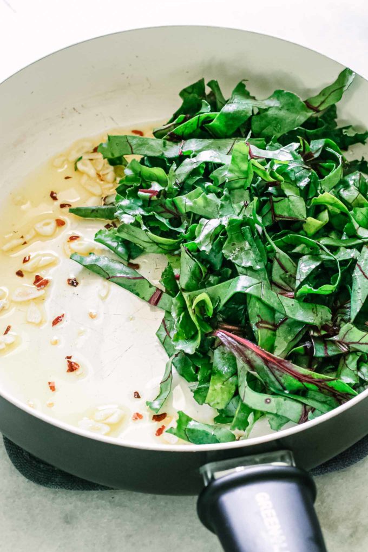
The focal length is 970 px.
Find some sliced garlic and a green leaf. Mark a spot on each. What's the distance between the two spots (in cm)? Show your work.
Sliced garlic: at (38, 261), depth ≈ 60.0 cm
Green leaf: at (283, 370), depth ≈ 52.2 cm
Difference in the image plane ≈ 15.5 cm
Depth difference = 60.0 − 52.2 = 7.8 cm
Distance = √(difference in the image plane² + depth difference²) = √(15.5² + 7.8²) = 17.4 cm
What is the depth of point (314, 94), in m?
0.656
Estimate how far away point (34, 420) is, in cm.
47.9
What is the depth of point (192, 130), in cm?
61.9
